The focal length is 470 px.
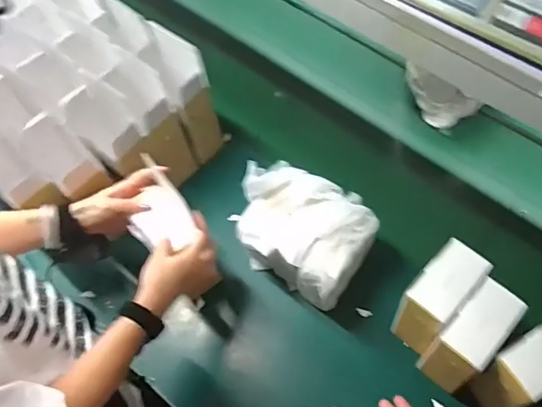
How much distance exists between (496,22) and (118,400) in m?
0.74

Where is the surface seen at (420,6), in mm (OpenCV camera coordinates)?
(153, -198, 479)

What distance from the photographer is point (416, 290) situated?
615 millimetres

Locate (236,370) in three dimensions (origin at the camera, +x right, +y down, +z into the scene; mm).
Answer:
(-55, 280, 772)

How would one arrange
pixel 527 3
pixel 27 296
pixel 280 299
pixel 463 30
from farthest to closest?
pixel 280 299 → pixel 27 296 → pixel 463 30 → pixel 527 3

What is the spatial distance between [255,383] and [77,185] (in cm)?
41.9

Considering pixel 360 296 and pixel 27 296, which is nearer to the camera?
pixel 27 296

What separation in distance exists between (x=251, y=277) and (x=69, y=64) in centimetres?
45.1

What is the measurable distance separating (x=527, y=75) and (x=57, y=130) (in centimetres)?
70.5

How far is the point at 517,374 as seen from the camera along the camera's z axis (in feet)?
1.80

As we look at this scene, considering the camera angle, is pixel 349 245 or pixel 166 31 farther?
pixel 166 31

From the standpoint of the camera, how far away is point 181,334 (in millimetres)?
788

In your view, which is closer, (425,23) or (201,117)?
(425,23)

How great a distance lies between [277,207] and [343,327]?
0.23 m

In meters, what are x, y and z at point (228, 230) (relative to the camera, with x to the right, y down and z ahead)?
(-0.075, 0.053, 0.882)

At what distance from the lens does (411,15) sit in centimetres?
48.8

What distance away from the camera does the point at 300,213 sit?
737 mm

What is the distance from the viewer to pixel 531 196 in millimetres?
991

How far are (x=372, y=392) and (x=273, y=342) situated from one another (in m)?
0.18

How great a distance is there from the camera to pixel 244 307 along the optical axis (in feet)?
2.66

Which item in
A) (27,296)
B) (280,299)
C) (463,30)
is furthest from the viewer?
(280,299)

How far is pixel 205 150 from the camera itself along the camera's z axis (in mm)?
948

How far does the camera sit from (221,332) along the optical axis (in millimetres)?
796
